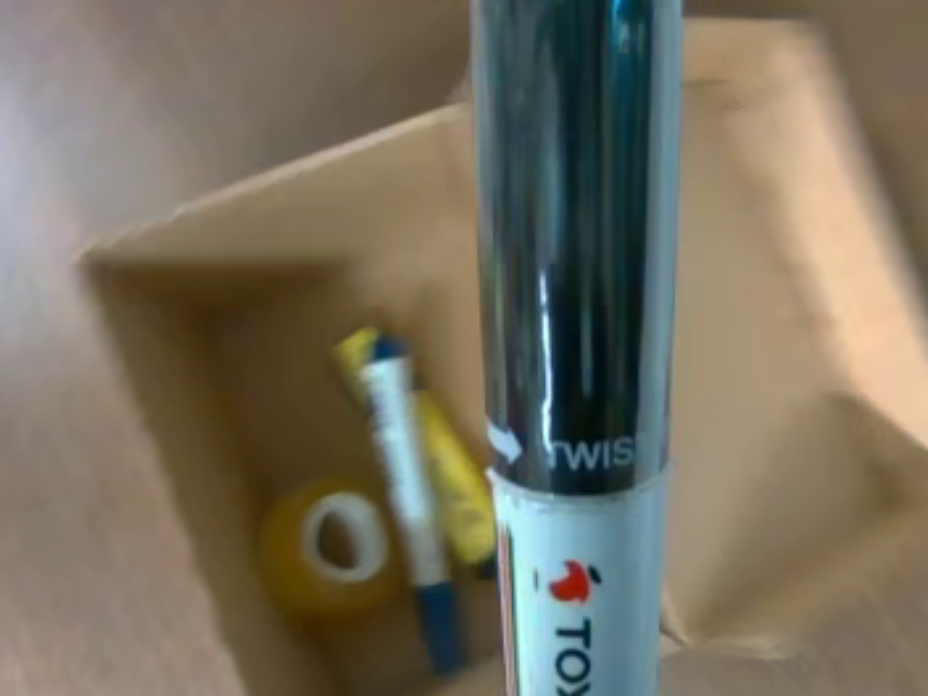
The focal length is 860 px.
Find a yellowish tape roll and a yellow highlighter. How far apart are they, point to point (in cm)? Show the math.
Yellowish tape roll: pixel (328, 557), depth ≈ 34.7 cm
Yellow highlighter: pixel (457, 481), depth ≈ 36.4 cm
Gap across the image ≈ 5.8 cm
Depth gap = 36.4 - 34.7 = 1.7 cm
Distance = sqrt(gap across the image^2 + depth gap^2) = sqrt(5.8^2 + 1.7^2) = 6.0 cm
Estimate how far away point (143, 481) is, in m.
0.37
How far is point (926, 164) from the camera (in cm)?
39.9
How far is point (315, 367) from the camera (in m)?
0.38
